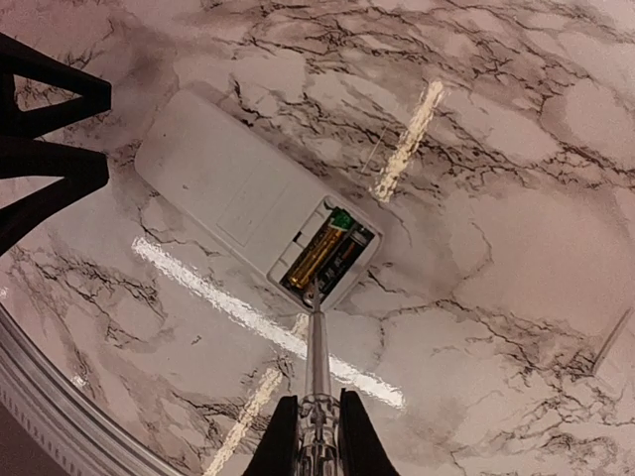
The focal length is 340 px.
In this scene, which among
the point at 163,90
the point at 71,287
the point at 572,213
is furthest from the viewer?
the point at 71,287

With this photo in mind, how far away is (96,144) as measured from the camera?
191 millimetres

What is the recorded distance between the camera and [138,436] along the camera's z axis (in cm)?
20.0

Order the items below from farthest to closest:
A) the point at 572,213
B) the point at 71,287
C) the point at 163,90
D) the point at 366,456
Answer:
the point at 71,287
the point at 163,90
the point at 572,213
the point at 366,456

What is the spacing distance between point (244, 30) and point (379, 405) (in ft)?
0.733

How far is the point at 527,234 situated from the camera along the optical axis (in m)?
0.151

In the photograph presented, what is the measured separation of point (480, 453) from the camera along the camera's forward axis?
0.161 metres

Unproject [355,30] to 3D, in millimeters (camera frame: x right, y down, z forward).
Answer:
(25, -110, 160)

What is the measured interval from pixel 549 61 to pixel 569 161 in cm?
5.8

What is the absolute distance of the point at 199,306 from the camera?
0.183m

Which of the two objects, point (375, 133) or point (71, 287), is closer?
point (375, 133)

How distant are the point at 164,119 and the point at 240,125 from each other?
0.142 ft

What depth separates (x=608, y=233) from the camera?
0.465 ft

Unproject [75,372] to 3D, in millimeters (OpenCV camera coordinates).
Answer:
(-180, 105, 206)

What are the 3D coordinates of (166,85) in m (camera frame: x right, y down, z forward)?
(-0.086, -0.090, 0.180)

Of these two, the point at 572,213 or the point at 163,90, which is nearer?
the point at 572,213

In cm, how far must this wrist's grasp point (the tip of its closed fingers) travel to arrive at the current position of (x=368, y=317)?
7.9

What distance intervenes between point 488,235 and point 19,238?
218 mm

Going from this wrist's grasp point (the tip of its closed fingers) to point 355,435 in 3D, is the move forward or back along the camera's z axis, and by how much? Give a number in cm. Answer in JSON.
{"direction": "back", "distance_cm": 2.5}

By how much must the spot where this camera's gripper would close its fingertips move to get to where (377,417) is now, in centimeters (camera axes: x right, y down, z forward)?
(3.5, 5.1, 7.6)

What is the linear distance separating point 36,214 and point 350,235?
5.46 inches

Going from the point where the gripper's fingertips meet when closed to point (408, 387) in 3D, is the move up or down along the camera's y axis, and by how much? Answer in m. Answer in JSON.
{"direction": "down", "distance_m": 0.030}

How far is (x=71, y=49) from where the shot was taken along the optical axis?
0.193m

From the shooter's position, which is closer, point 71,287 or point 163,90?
point 163,90

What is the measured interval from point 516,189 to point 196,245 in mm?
172

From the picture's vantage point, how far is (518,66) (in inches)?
5.74

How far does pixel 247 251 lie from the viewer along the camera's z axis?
0.157m
